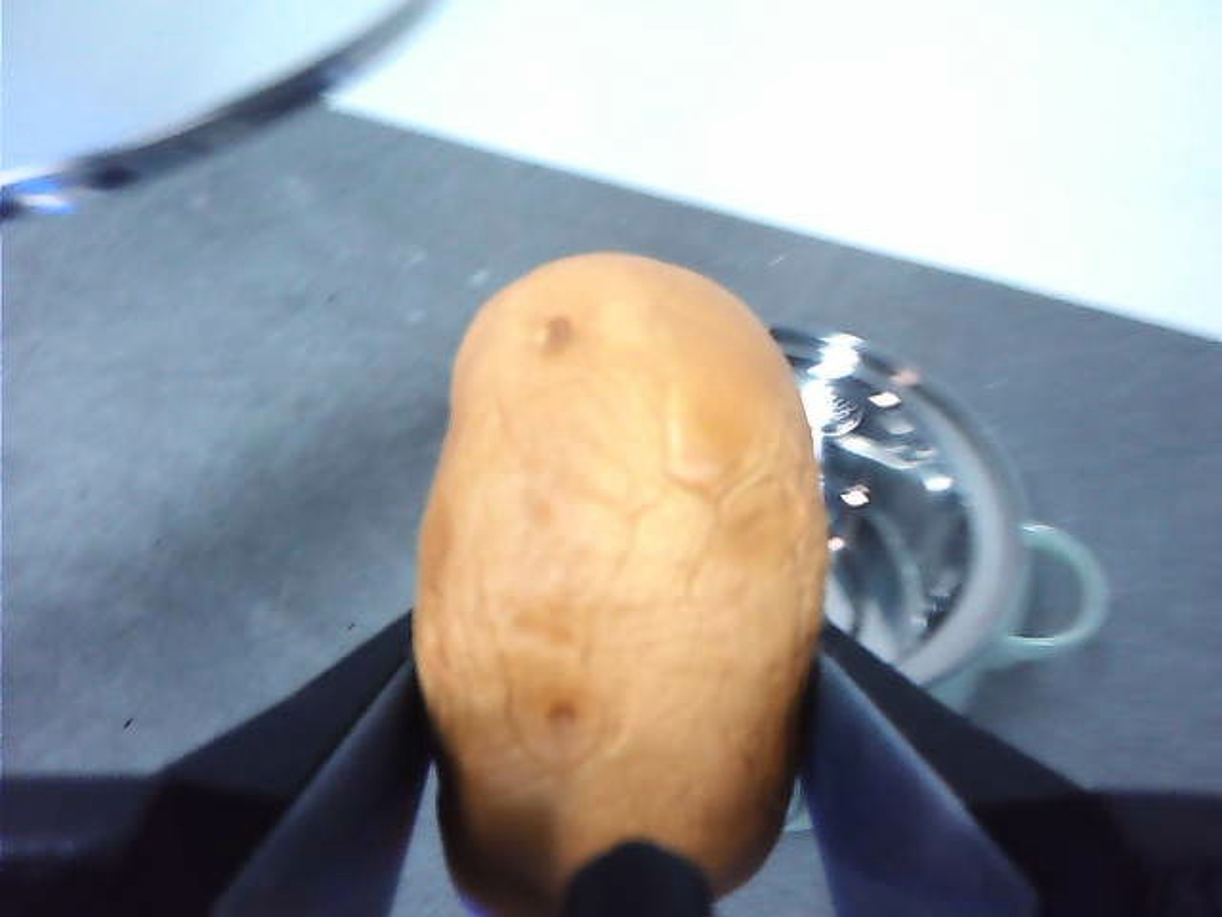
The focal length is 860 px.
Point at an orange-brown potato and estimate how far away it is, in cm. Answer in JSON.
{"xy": [623, 574], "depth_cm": 8.7}
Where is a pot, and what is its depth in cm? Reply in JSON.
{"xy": [917, 533], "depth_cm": 44.3}
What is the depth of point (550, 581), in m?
0.087
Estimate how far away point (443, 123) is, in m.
0.878
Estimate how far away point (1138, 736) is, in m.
0.454
